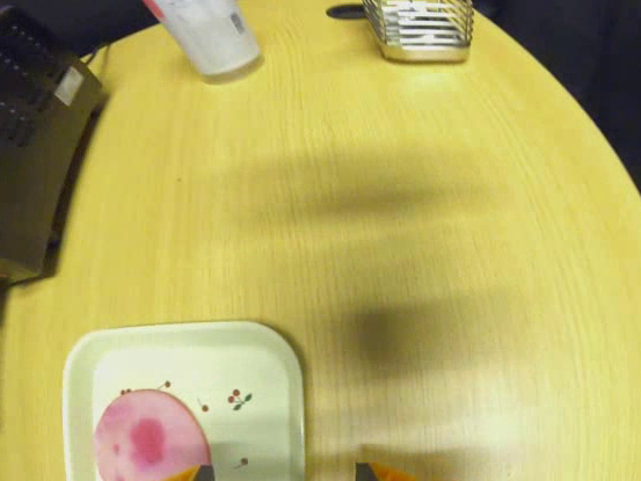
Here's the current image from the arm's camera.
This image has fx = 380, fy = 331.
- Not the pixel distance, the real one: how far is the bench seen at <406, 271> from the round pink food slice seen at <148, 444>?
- 6.9 inches.
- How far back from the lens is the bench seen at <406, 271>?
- 7.4 inches.
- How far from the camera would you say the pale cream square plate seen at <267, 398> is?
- 6.7 inches.
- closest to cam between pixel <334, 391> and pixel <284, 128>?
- Pixel <334, 391>.
